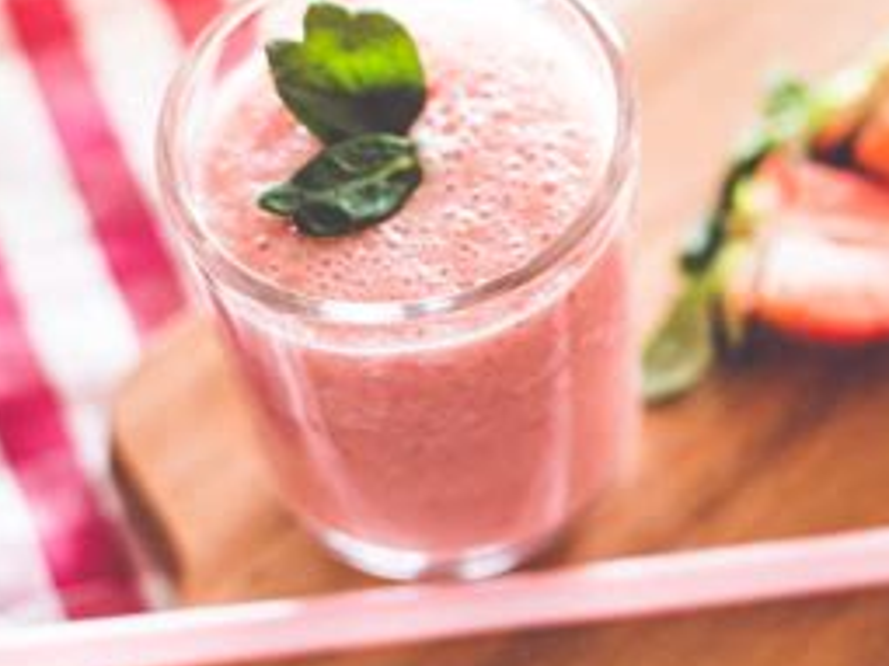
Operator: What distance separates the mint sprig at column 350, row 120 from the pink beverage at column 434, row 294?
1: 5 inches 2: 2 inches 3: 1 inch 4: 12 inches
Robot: 3
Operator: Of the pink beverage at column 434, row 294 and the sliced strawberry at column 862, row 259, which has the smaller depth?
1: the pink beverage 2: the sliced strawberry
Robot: 1
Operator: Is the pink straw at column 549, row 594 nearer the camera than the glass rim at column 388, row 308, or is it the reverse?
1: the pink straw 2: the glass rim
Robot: 2
